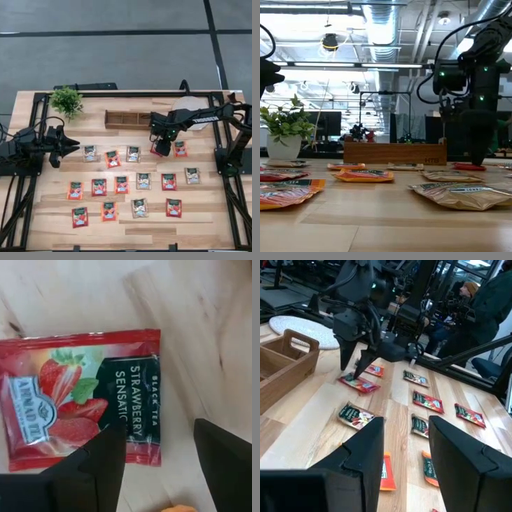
left or right the red strawberry sachet at (79, 417) = left
